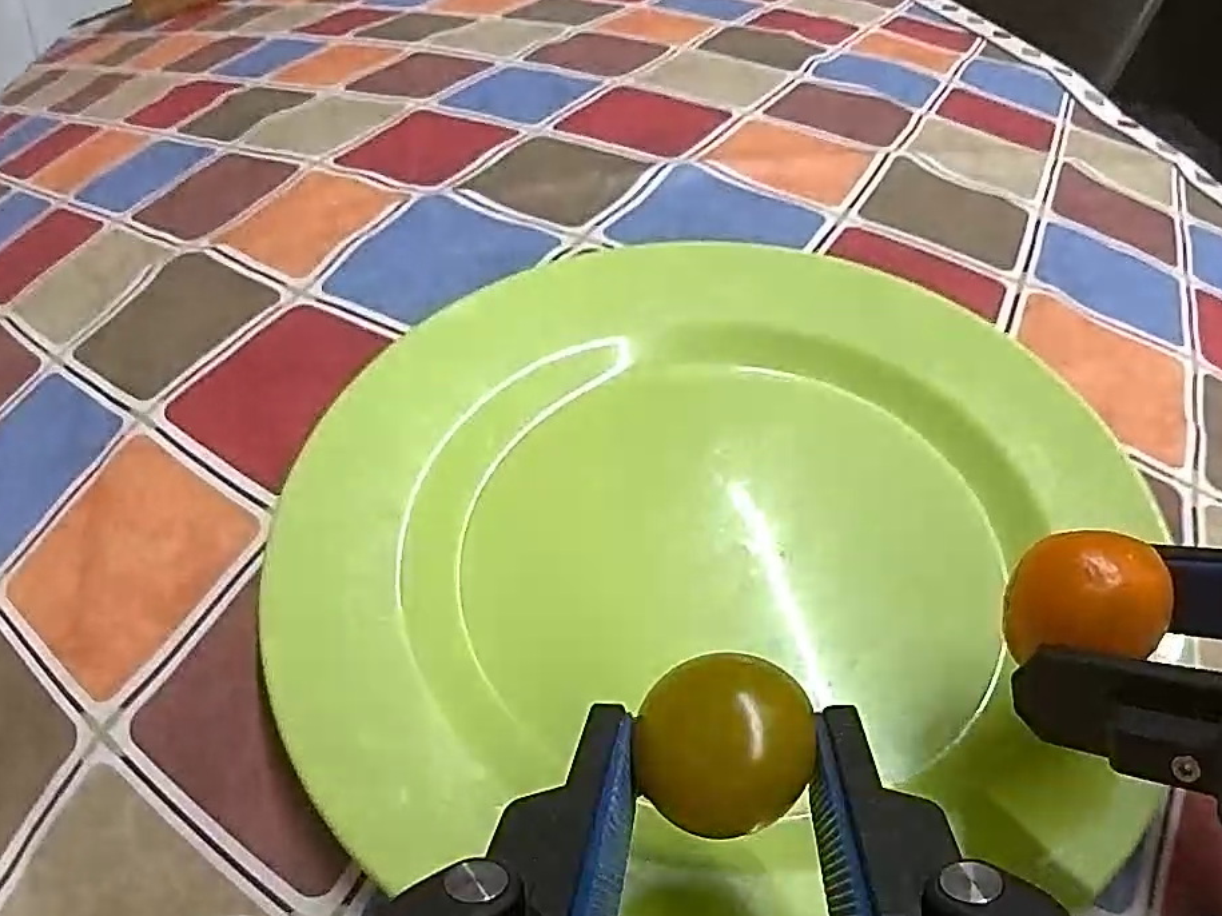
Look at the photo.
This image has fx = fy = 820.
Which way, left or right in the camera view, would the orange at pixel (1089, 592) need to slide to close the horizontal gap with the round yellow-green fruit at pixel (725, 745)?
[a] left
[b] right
a

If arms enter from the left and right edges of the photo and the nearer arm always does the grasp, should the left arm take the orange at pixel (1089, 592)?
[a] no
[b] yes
a

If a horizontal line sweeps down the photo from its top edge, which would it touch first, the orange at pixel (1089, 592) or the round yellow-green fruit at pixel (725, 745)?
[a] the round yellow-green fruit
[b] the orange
b

